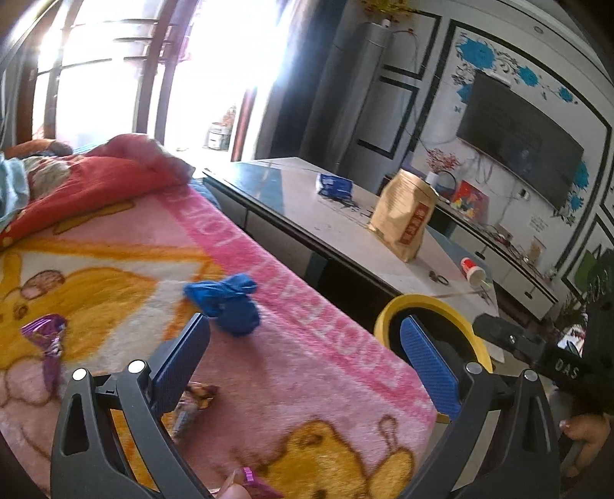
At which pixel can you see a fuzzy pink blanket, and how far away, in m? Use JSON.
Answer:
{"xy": [269, 307], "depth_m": 0.261}

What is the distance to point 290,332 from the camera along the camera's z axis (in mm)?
240

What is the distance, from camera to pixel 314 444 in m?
0.146

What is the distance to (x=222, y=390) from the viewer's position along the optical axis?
166mm

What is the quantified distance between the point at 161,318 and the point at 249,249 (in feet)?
0.533

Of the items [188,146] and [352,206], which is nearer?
[352,206]

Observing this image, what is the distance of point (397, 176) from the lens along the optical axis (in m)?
0.728

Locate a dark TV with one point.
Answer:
(519,142)

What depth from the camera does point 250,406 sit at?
162mm

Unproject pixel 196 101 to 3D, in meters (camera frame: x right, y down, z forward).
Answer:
(-1.132, -1.528, 1.891)

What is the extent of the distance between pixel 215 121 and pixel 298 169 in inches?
77.77

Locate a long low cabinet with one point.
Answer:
(511,261)

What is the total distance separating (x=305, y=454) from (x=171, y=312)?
186 millimetres

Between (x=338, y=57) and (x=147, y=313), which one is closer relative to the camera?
(x=147, y=313)

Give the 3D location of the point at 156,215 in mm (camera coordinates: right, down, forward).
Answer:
(-244, -56, 326)

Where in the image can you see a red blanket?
(88,184)

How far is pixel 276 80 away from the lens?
1.368 meters

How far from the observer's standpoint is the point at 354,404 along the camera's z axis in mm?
187

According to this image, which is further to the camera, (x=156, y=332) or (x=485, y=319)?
(x=156, y=332)

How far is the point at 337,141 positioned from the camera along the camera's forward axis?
2.024 m

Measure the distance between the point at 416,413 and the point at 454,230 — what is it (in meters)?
1.812
